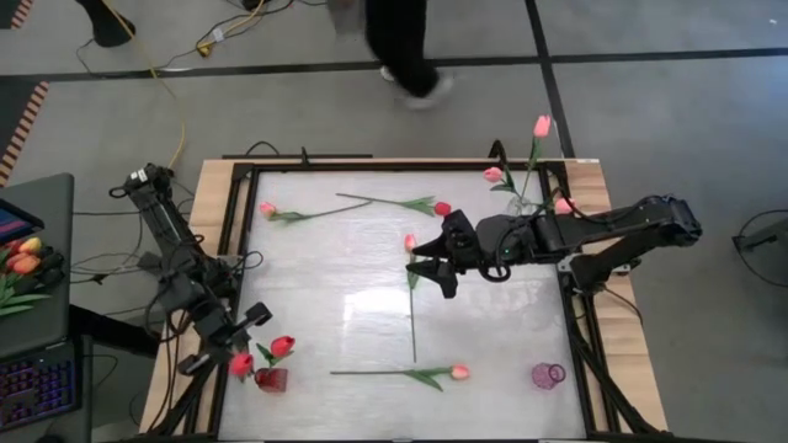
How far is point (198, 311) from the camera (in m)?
0.739
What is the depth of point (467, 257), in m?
0.678
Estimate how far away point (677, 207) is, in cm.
68.5
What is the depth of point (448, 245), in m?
0.753
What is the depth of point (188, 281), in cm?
69.0
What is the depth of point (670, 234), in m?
0.659
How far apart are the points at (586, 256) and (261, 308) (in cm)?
71.3
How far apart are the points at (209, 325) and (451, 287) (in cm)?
42.1
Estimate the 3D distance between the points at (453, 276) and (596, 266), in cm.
42.3
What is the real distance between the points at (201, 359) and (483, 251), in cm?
55.1
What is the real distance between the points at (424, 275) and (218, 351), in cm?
39.7
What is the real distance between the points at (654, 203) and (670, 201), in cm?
9.2
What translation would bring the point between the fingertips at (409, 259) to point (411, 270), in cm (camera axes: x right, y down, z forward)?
0.3, 1.7, -3.2
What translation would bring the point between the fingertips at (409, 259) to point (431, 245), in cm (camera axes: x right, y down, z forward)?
4.3, -2.5, 0.9
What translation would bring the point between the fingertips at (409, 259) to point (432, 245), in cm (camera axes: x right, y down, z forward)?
4.5, -2.5, 0.9
